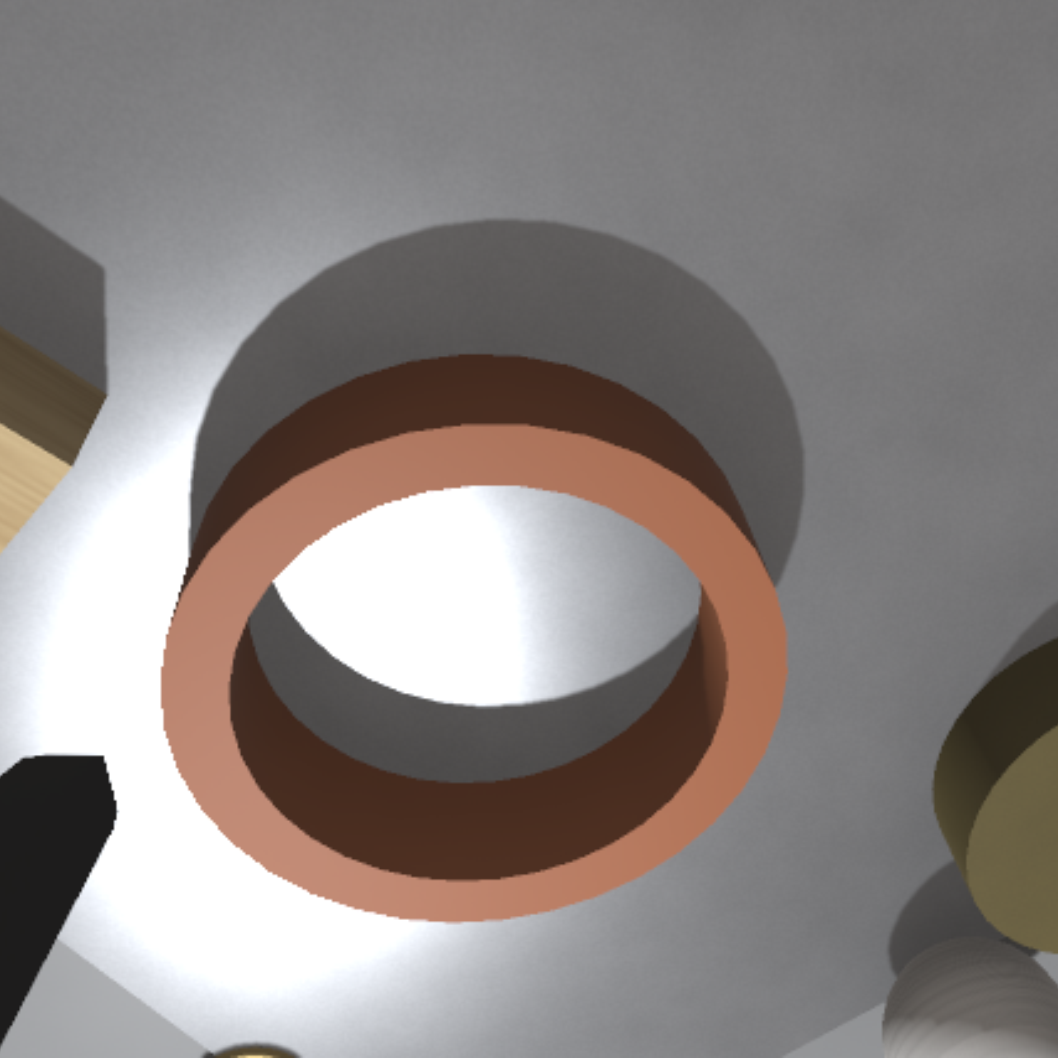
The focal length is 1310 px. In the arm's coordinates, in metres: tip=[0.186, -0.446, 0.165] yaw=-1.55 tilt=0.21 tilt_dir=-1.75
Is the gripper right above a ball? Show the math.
Ball: pixel (977, 1004)
Where the gripper would land: (518, 296)
Error right in the image ≈ 0.077 m
Error up in the image ≈ -0.144 m
Image right, in the arm's axes = (cos(yaw), sin(yaw)) = (cos(-1.55), sin(-1.55)) = (0.021, -1.000)
Image up, in the arm's axes = (-sin(yaw), cos(yaw)) = (1.000, 0.021)
Move = error right · image right + error up · image up = 0.077 · (0.021, -1.000) + (-0.144) · (1.000, 0.021) = (-0.142, -0.080) m
Target = tip + move = (0.186, -0.446) + (-0.142, -0.080) = (0.044, -0.526) m
Length of the move = √((-0.142)² + (-0.080)²) = 0.163 m
Lined up (within 0.02 m)? 0.163 ≥ 0.02, so no
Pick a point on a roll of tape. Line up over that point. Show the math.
Roll of tape: pixel (494, 826)
Where the gripper would land: (518, 296)
Error right in the image ≈ -0.012 m
Error up in the image ≈ -0.094 m
Image right, in the arm's axes = (cos(yaw), sin(yaw)) = (cos(-1.55), sin(-1.55)) = (0.021, -1.000)
Image up, in the arm's axes = (-sin(yaw), cos(yaw)) = (1.000, 0.021)
Move = error right · image right + error up · image up = -0.012 · (0.021, -1.000) + (-0.094) · (1.000, 0.021) = (-0.094, 0.010) m
Target = tip + move = (0.186, -0.446) + (-0.094, 0.010) = (0.092, -0.436) m
Length of the move = √((-0.094)² + 0.010²) = 0.095 m
Lined up already (within 0.02 m)? 0.095 ≥ 0.02, so no
